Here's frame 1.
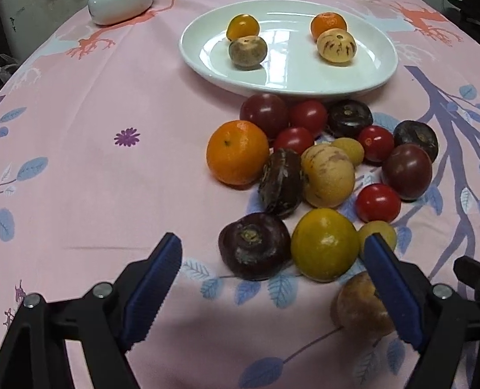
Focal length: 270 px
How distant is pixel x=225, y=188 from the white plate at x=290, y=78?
about 14.4 centimetres
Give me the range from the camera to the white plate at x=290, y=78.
about 26.0 centimetres
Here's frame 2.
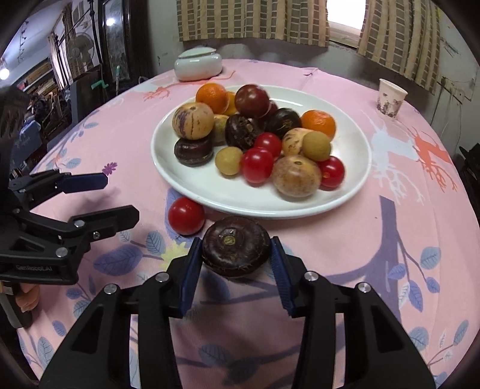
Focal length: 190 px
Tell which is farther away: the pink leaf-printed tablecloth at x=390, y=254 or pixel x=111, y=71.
pixel x=111, y=71
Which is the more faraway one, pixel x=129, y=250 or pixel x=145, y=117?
pixel x=145, y=117
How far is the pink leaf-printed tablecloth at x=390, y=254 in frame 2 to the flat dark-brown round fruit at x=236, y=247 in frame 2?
about 14.6 centimetres
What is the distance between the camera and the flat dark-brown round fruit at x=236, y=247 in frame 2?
about 10.8 centimetres
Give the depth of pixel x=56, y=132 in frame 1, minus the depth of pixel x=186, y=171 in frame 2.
5.7 centimetres
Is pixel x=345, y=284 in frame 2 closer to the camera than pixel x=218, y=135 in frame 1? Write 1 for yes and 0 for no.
1
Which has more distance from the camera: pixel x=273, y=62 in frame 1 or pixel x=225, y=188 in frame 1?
pixel x=273, y=62 in frame 1
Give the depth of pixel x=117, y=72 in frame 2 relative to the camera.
about 104.2 centimetres
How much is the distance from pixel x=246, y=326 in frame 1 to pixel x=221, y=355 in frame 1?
about 2.3 centimetres
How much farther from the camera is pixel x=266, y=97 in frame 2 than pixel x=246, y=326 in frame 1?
3.3 centimetres
